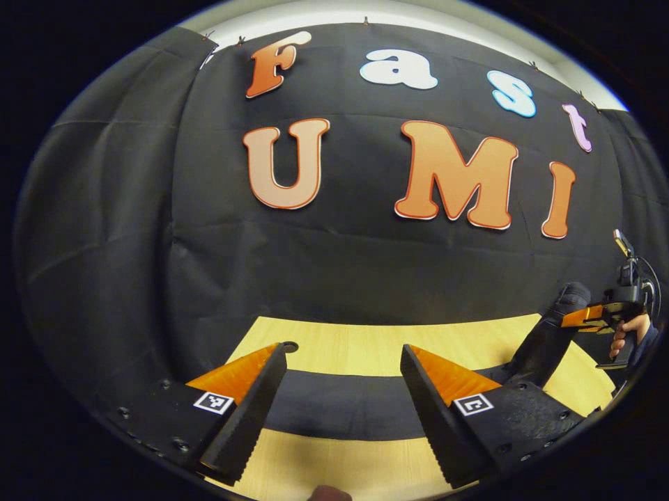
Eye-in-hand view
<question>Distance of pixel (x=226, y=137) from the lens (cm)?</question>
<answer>The camera is separated from pixel (x=226, y=137) by 62.5 cm.</answer>
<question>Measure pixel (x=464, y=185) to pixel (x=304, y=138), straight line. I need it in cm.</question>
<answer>The real-world distance between pixel (x=464, y=185) and pixel (x=304, y=138) is approximately 50.1 cm.</answer>
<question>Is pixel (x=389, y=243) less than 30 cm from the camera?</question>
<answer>no</answer>
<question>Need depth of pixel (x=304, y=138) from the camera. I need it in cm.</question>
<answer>Seen from the camera, pixel (x=304, y=138) lies at a depth of 59.2 cm.</answer>
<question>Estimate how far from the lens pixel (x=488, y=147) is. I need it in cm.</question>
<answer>The distance from the camera to pixel (x=488, y=147) is 49.4 cm.</answer>
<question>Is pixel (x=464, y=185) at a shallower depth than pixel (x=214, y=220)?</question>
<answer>yes</answer>
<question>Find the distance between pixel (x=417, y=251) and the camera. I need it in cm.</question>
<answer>Along the camera's viewing axis, pixel (x=417, y=251) is 64.5 cm out.</answer>
